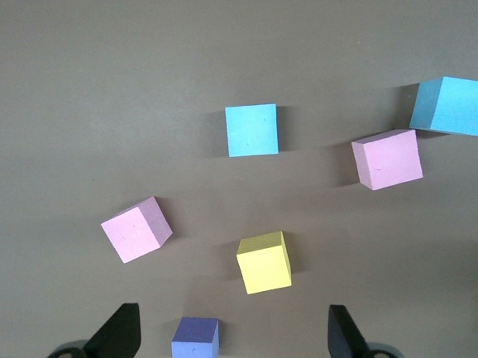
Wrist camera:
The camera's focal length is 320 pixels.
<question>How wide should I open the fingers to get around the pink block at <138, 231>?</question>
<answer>7.8 centimeters</answer>
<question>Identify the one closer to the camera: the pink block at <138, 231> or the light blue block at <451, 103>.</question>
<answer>The light blue block</answer>
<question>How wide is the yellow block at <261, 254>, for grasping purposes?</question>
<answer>6.5 centimeters</answer>
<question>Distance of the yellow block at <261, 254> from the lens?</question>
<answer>42.3 centimeters</answer>
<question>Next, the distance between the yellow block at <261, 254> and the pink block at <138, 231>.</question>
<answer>16.7 centimeters</answer>
